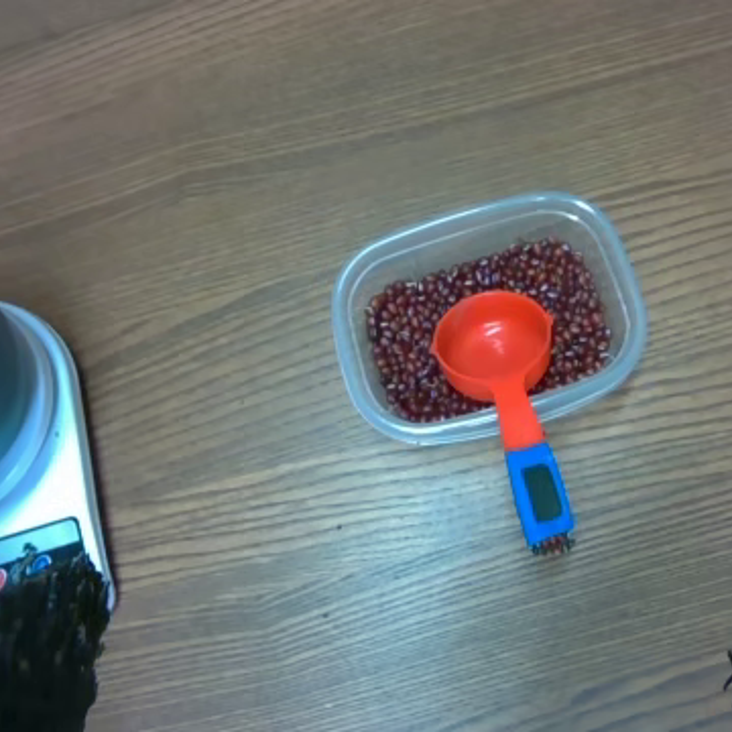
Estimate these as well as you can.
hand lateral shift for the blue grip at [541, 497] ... 4.7 cm to the right
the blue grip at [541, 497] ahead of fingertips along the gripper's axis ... 17.3 cm
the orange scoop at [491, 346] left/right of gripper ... right
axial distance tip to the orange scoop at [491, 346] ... 27.9 cm
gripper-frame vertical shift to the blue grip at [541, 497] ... 10.6 cm down
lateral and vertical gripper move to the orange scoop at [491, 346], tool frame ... 3.1 cm to the right, then 7.9 cm down
